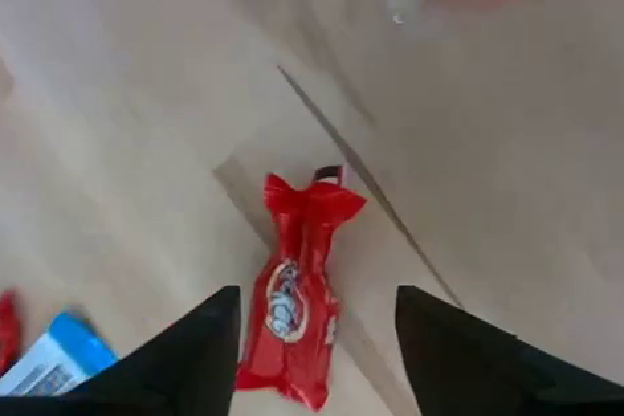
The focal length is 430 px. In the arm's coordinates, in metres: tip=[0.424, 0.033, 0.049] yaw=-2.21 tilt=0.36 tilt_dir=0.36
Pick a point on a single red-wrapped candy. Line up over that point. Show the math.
Single red-wrapped candy: at (296, 312)
Where the gripper would land: (358, 267)
Gap right in the image ~ -0.018 m
Gap up in the image ~ -0.014 m
Image right, in the arm's axes = (cos(yaw), sin(yaw)) = (cos(-2.21), sin(-2.21)) = (-0.597, -0.803)
Image up, in the arm's axes = (-sin(yaw), cos(yaw)) = (0.803, -0.597)
Move = gap right * image right + gap up * image up = -0.018 * (-0.597, -0.803) + (-0.014) * (0.803, -0.597) = (0.000, 0.023) m
Target = tip + move = (0.424, 0.033) + (0.000, 0.023) = (0.424, 0.056) m
Length of the move = sqrt(0.000**2 + 0.023**2) = 0.023 m
Lined up before the move (within 0.02 m)? 0.023 >= 0.02, so no
